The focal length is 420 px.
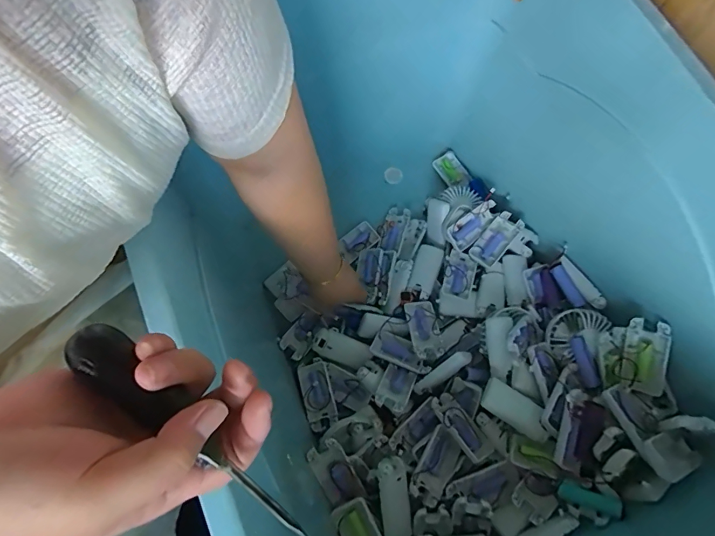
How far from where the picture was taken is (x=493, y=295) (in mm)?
652

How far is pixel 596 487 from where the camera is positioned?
482 millimetres

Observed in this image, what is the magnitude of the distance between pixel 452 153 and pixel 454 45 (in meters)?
0.200

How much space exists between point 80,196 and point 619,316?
23.64 inches

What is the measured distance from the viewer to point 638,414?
19.88 inches

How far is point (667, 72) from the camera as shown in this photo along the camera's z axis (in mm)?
400

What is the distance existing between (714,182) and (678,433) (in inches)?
11.30

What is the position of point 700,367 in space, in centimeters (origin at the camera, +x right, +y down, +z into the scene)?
(37.7, 10.9, 46.5)

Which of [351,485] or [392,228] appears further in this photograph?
[392,228]

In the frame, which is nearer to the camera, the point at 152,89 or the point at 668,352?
the point at 152,89

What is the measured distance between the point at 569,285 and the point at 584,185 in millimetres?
145

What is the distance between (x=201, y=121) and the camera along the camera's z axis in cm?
29.3

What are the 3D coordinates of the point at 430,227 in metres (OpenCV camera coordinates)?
(0.124, -0.070, 0.724)

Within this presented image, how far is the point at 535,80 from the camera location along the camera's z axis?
1.814ft

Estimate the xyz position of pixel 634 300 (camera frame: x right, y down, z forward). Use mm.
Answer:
(346, 40, 527)

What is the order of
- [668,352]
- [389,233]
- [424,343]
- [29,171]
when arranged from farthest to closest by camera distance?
[389,233]
[424,343]
[668,352]
[29,171]

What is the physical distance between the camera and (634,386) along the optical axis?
52.0 cm

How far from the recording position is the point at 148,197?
0.288m

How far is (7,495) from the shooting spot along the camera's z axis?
6.14 inches

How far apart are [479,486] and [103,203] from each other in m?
0.509

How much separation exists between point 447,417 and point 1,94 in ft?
1.746

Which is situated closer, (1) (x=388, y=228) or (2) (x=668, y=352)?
(2) (x=668, y=352)

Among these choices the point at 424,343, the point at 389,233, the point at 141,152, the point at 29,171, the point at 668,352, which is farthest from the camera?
the point at 389,233
